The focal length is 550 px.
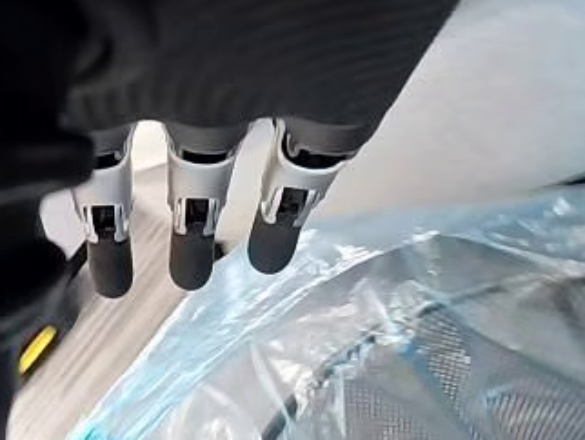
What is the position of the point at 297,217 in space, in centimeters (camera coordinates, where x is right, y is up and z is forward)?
(0.1, 0.1, 17.1)

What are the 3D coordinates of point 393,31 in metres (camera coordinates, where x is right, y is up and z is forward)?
(0.012, 0.024, 0.081)

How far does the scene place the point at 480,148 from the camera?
381 millimetres

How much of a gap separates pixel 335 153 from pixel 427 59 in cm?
21.6

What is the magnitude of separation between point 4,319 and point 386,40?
6.0 cm

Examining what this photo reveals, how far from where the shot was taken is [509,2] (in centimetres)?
31.3

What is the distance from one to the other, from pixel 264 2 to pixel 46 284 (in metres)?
0.040

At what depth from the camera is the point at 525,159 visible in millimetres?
391

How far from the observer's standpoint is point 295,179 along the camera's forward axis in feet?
0.497

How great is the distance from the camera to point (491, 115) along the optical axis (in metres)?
0.359

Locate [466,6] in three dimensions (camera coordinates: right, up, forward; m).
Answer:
(0.080, 0.101, 0.315)

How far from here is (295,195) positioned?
6.30 inches

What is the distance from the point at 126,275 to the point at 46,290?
0.419 ft

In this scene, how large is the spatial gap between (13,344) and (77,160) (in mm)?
21

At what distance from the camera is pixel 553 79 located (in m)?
0.341

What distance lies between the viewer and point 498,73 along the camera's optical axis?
339mm

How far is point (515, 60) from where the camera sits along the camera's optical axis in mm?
333
